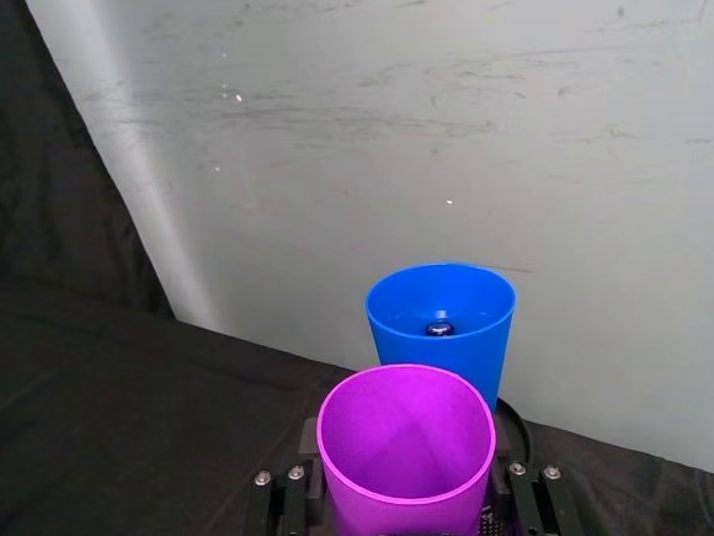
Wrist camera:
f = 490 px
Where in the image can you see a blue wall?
There isn't a blue wall in this view.

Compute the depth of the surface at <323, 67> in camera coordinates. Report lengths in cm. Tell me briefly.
Looks like 63.2 cm.

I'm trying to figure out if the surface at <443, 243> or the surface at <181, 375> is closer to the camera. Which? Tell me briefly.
The surface at <181, 375> is nearer.

